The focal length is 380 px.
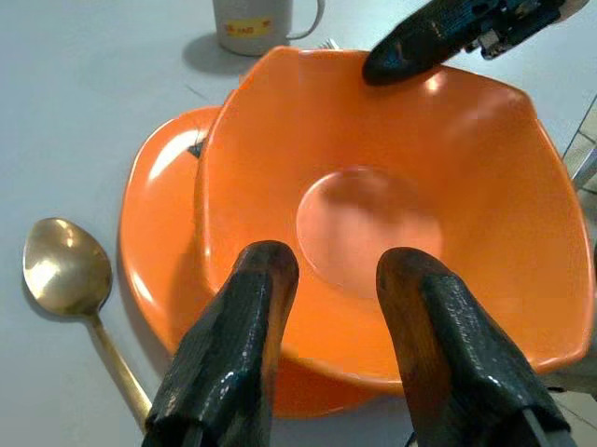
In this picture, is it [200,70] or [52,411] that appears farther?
[200,70]

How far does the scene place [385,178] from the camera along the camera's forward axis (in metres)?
0.258

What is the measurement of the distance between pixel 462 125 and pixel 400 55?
0.196 feet

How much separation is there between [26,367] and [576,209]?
0.953ft

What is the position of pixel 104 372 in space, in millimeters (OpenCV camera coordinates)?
(-101, 76, 187)

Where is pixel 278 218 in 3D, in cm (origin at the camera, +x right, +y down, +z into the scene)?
(-1.6, -0.2, 22.2)

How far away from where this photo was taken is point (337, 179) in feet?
0.833

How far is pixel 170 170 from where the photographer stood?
25.2 centimetres

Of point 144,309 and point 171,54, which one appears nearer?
point 144,309

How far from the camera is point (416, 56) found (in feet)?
0.733

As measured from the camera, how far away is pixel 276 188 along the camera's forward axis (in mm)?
224

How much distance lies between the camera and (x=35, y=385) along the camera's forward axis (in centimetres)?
18.3

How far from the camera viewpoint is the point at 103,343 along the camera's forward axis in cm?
19.5

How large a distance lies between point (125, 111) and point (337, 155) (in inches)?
7.45

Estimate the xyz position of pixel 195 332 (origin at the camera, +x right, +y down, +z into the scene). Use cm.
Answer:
(-1.9, 1.9, 6.5)

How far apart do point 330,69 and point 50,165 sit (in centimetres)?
20.8

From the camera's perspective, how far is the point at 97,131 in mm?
295

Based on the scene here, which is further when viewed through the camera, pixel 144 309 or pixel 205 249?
pixel 144 309

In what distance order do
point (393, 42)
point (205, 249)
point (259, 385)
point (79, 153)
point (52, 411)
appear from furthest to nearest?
point (79, 153), point (393, 42), point (52, 411), point (205, 249), point (259, 385)

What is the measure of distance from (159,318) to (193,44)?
0.997 feet

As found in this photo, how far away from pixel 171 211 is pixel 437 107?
182 mm

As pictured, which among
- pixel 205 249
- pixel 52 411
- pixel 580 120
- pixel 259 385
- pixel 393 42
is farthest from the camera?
pixel 580 120

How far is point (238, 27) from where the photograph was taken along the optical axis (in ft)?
1.169
